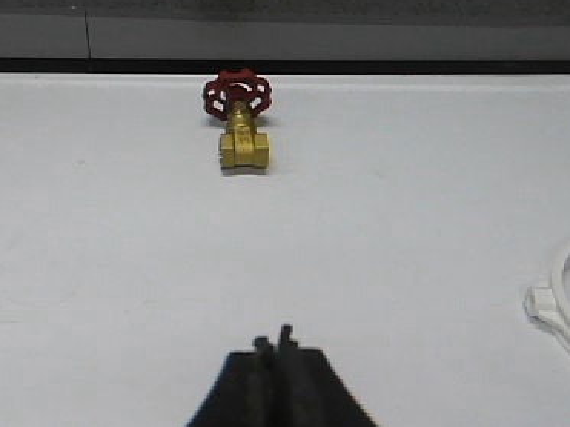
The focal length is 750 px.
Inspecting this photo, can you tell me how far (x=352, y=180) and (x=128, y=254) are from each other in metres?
0.172

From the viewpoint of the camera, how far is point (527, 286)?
479 millimetres

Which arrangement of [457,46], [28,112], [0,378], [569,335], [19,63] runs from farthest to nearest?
[457,46]
[19,63]
[28,112]
[569,335]
[0,378]

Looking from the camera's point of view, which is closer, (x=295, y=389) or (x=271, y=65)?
(x=295, y=389)

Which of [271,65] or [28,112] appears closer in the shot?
[28,112]

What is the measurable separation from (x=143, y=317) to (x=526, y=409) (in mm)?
217

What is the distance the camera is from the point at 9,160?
0.527 meters

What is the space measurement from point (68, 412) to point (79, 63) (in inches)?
13.03

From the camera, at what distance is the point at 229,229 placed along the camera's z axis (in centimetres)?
49.5

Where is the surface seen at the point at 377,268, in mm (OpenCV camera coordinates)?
(59, 35, 480)

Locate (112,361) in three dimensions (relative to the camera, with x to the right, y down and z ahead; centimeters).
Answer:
(-9.3, 8.0, 40.6)

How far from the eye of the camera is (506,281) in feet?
1.574

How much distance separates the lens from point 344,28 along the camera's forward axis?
625mm

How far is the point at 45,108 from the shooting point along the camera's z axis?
1.888 ft

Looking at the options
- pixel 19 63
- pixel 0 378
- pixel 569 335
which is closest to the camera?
pixel 0 378

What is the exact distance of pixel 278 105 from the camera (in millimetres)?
608

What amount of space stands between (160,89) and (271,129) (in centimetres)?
10.1

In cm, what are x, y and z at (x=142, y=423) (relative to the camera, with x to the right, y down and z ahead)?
(-7.2, 10.6, 37.9)

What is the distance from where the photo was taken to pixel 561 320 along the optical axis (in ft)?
1.454

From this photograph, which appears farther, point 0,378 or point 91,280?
point 91,280

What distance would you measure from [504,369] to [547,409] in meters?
0.031

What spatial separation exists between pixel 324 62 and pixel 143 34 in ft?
0.504

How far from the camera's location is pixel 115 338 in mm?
417
